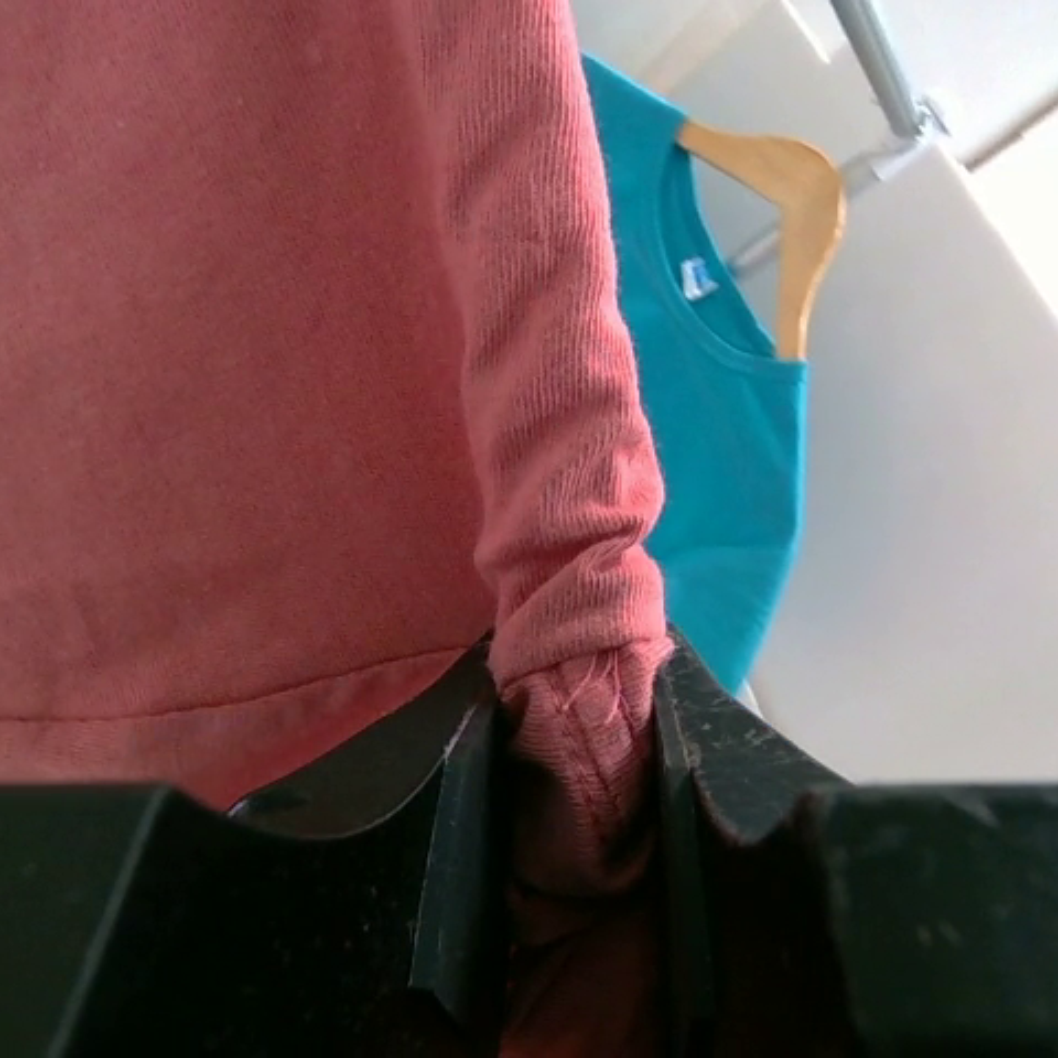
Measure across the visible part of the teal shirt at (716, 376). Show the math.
Real span: about 38.9 cm
Edge pixels: (681, 112), (754, 656)
Span in the image = sqrt((754 - 681)^2 + (656 - 112)^2) = 549 px
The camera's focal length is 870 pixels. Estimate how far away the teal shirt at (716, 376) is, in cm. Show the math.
Depth = focal length * real span / span in the image = 870 * 38.9 / 549 = 61.6 cm
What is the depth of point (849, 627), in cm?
75.2
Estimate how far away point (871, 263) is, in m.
0.721
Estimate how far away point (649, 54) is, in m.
0.776
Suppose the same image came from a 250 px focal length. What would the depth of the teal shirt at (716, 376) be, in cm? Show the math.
Depth = focal length * real span / span in the image = 250 * 38.9 / 549 = 17.7 cm
